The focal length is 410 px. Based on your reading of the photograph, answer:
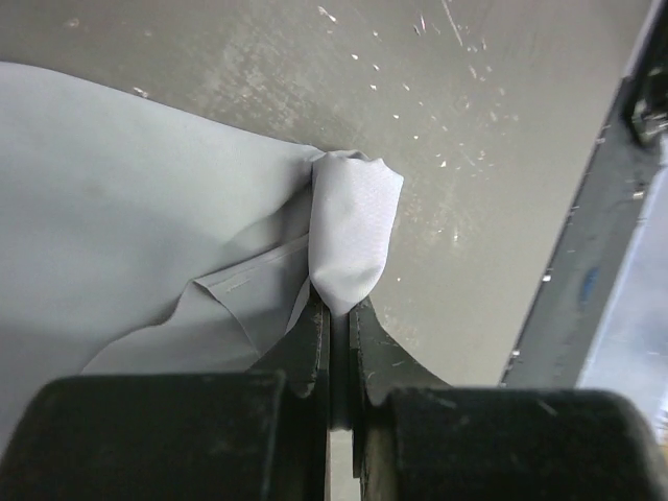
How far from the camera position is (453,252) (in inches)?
7.88

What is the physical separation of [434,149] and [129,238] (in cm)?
12.5

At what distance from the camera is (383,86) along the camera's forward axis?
0.15 m

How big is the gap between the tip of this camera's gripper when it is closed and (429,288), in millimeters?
62

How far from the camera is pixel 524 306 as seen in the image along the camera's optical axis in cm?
25.8

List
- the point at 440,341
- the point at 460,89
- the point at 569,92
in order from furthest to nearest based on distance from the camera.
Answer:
the point at 569,92 > the point at 440,341 > the point at 460,89

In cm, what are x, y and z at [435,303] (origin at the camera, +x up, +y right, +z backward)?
(-2.5, 4.7, -20.0)

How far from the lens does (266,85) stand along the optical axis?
4.86 inches

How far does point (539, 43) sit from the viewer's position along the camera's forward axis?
0.680ft

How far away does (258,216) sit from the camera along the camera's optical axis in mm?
128

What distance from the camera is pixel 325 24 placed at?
13.1 cm

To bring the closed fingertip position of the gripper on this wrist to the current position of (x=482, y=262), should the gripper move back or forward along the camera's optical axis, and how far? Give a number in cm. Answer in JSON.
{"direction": "forward", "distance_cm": 6.9}

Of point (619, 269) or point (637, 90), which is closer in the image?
point (637, 90)

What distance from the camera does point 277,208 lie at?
0.13 meters

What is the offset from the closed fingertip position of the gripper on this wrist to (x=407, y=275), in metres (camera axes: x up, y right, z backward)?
(0.009, 0.029, -0.033)

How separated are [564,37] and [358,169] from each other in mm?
183

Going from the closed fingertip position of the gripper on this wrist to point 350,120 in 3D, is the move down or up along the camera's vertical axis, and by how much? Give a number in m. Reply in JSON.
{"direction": "up", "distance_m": 0.066}

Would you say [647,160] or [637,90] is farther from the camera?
[647,160]

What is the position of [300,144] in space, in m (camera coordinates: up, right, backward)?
(0.035, -0.013, -0.134)

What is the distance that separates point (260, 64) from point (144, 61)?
33mm

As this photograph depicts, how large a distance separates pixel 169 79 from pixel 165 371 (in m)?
0.08

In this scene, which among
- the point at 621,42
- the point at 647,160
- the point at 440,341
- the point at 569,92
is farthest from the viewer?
the point at 647,160

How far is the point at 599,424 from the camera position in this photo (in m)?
0.03

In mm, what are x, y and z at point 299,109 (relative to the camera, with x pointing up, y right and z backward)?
(46, -13, -132)

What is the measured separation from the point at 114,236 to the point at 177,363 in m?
0.04

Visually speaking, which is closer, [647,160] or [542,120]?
[542,120]

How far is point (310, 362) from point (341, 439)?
0.095ft
